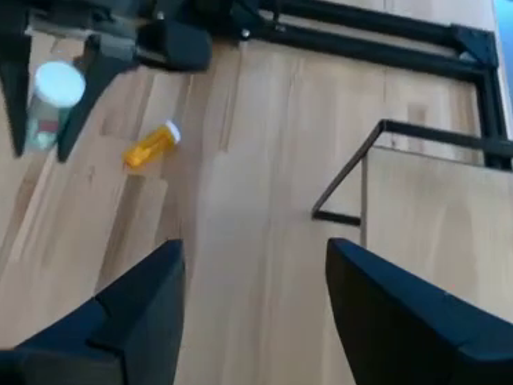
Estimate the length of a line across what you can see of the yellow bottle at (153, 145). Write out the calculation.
Actual size ~ 6.4 cm
Opposite edges: (128, 164), (177, 129)
Apparent size = sqrt((177 - 128)**2 + (164 - 129)**2) = 60 px
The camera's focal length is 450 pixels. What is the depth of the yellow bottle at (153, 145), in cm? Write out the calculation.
Distance = focal length * actual size / apparent size = 450 * 6.4 / 60 = 48.0 cm
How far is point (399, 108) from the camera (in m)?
0.549
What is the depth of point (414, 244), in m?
0.313
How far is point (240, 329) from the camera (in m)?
0.419
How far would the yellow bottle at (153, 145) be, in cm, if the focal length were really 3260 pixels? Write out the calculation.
Distance = focal length * actual size / apparent size = 3260 * 6.4 / 60 = 347.7 cm
